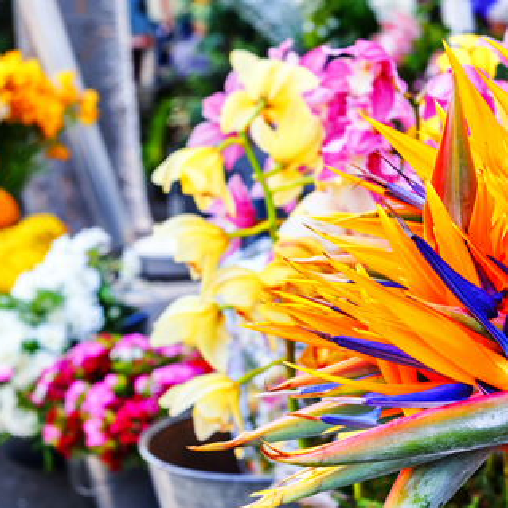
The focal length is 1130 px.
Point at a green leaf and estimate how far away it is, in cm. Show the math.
Pixel: (456, 168)
Edges: (453, 91), (462, 230)
Apparent span = sqrt((462 - 453)^2 + (230 - 91)^2) = 139 px
True span: about 9.6 cm
Distance from the camera = focal length * true span / apparent span = 1130 * 9.6 / 139 = 78.0 cm
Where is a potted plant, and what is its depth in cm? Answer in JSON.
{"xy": [21, 330], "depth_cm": 169.4}
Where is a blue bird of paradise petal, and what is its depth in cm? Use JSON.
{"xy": [467, 295], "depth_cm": 75.9}
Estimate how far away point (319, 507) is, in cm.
102.8
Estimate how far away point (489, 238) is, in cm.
79.5
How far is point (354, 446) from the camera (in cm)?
75.7
